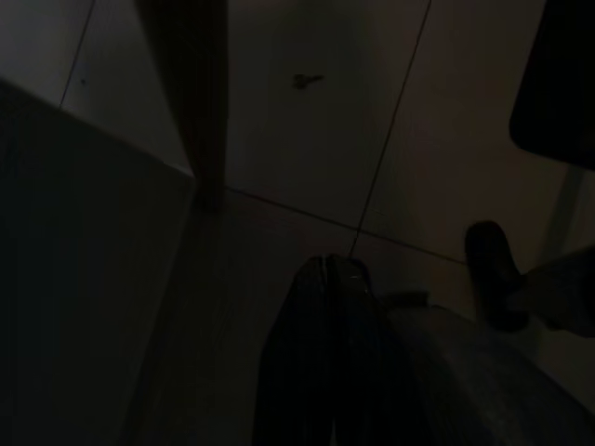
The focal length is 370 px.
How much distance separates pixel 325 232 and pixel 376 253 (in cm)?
9.7

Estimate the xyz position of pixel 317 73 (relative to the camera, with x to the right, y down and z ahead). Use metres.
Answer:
(0.035, -0.273, 0.666)

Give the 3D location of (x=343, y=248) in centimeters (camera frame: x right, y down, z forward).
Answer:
(7.9, 3.9, 64.9)

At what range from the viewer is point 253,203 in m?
0.647

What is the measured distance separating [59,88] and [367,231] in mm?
618

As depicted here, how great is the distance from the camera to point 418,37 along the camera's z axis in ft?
2.207

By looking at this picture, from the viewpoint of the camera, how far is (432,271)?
654mm

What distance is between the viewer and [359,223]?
25.79 inches

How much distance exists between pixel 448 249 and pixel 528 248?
0.145 meters

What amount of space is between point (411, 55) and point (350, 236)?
349mm

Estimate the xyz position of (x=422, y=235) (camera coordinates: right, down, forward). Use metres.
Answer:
(0.219, 0.017, 0.655)

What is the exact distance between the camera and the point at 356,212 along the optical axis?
65.5cm

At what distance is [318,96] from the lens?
0.664 m

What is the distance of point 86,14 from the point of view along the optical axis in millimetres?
674

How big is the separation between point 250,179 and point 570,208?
0.575 meters

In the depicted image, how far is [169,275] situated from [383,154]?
42.6 cm

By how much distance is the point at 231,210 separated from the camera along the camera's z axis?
644mm

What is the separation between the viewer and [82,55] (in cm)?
67.3
